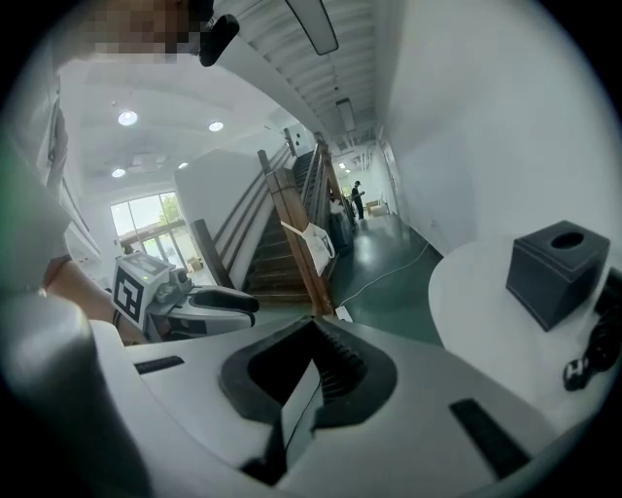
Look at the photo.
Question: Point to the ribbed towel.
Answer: No ribbed towel visible.

Question: Find the real distance, not the image one, between the spot at column 304, row 116 and the wooden staircase at column 283, row 243. In meters, please.
Answer: 2.13

Question: Find the distance between the spot at column 347, row 315 and the camera. In meters, please.
Answer: 1.18

Question: How much distance separates the camera from the spot at column 415, row 186, in meters?
Answer: 1.73

